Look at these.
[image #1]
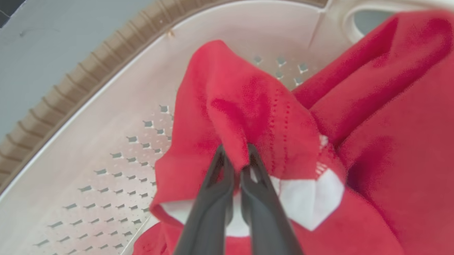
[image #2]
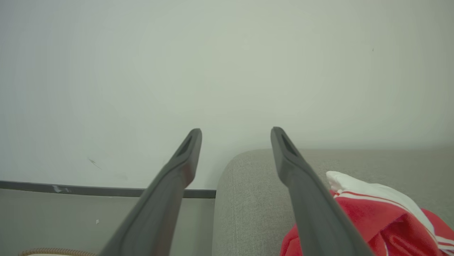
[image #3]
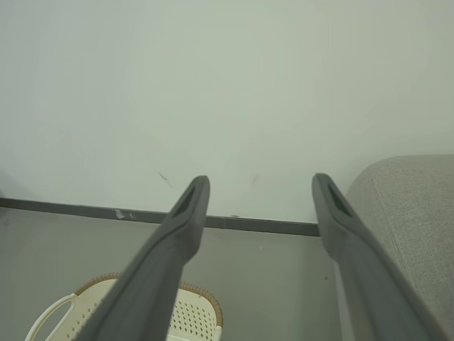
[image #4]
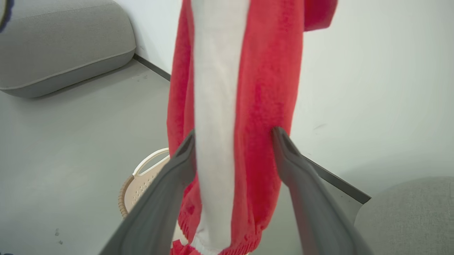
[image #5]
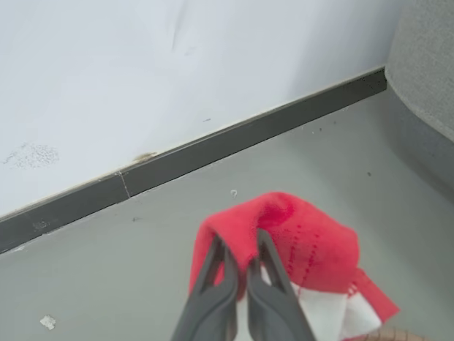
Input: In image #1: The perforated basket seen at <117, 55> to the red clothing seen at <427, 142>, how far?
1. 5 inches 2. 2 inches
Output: 1
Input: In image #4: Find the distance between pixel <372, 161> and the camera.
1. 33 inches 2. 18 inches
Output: 2
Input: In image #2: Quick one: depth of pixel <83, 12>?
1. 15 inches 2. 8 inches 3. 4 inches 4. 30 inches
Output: 1
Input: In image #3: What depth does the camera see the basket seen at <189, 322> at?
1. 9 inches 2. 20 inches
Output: 2
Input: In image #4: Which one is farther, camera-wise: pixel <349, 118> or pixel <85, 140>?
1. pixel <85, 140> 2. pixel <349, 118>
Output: 1
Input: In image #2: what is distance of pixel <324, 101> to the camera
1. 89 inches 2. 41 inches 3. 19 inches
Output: 3
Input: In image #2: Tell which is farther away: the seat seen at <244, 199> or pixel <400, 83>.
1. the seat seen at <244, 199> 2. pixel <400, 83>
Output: 2
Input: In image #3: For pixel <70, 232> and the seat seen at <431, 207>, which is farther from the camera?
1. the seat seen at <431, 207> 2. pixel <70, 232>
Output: 2
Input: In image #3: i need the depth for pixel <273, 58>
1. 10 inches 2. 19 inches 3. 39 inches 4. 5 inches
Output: 2
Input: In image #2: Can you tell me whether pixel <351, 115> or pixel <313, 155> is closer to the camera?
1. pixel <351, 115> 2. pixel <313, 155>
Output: 2
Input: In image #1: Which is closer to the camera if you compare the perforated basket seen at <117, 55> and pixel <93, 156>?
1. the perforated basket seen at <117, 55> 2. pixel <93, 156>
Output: 1
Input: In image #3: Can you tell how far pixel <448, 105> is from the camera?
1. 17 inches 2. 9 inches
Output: 1
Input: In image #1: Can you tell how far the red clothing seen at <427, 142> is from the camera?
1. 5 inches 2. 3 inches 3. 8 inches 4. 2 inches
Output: 2
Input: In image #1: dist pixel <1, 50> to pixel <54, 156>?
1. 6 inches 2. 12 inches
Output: 2
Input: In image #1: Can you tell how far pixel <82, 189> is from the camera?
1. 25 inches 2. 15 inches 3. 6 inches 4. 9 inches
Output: 3
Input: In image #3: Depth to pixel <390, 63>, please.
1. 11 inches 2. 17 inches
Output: 2
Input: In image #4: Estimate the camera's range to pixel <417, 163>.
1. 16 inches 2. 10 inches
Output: 1
